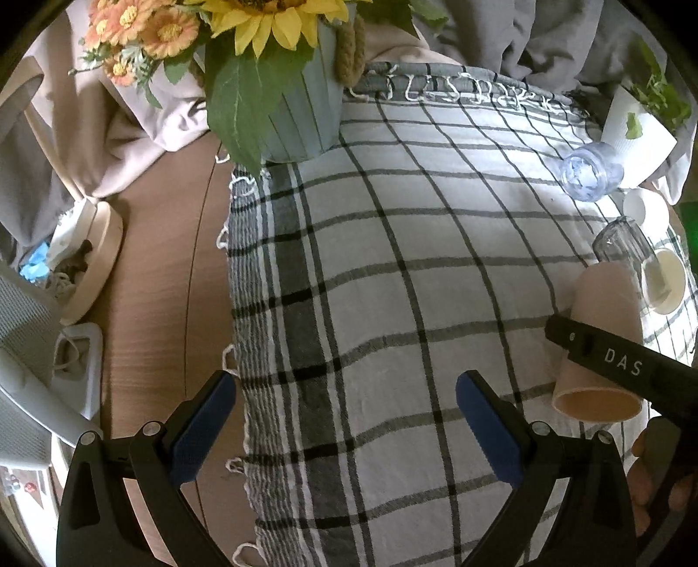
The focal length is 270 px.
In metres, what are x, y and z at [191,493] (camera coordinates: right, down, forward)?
(-0.117, 0.150, 0.136)

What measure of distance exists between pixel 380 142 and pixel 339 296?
181 mm

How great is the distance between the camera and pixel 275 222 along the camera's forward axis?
0.215 meters

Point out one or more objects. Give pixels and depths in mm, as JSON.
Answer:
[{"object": "checked cloth", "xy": [392, 270], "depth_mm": 188}, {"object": "blue flower pot", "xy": [292, 113], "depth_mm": 188}]

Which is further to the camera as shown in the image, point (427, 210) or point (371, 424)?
point (427, 210)

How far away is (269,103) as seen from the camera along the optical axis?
10.9 cm

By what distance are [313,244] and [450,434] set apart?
16.6cm

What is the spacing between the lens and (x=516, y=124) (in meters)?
0.268

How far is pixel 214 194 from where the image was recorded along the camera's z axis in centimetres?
24.6

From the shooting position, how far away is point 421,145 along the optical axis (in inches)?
9.70

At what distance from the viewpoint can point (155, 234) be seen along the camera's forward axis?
0.237m

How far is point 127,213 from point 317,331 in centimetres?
32.1

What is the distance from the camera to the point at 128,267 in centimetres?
22.4

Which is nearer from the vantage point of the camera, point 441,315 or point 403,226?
point 441,315

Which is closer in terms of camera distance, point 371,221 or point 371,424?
point 371,424

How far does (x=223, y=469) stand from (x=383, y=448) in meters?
0.112

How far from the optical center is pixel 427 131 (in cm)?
25.8

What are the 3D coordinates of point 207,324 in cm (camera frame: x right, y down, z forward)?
(-10.8, 2.2, 18.9)
